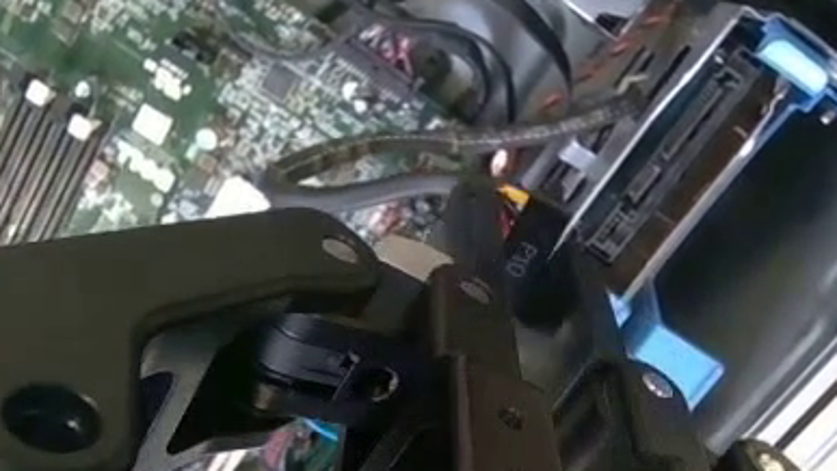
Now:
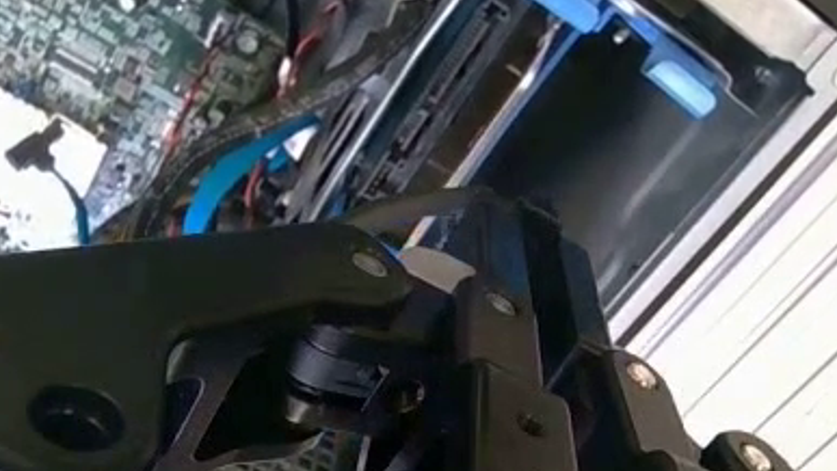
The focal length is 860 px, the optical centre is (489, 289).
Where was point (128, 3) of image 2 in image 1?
[360, 106]
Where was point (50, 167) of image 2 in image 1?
hidden
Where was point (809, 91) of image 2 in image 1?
out of view
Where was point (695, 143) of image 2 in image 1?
out of view
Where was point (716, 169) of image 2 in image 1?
out of view
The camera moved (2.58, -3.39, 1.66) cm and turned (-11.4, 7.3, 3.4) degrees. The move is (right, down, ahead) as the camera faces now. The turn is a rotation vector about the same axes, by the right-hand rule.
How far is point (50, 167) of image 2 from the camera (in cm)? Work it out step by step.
In image 1: hidden, so can't triangulate
Depth by eye ~ 32.5 cm
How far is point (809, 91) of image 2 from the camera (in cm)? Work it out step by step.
In image 1: out of view, so can't triangulate
Depth by eye ~ 16.8 cm
